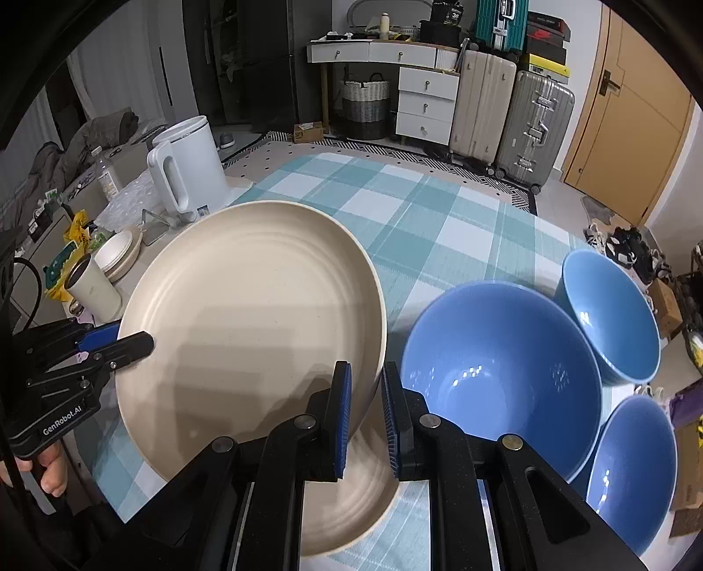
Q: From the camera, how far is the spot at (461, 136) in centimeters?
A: 146.0 cm
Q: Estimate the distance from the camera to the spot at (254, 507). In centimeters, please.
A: 4.3 cm
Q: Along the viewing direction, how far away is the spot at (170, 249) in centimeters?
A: 16.6 cm
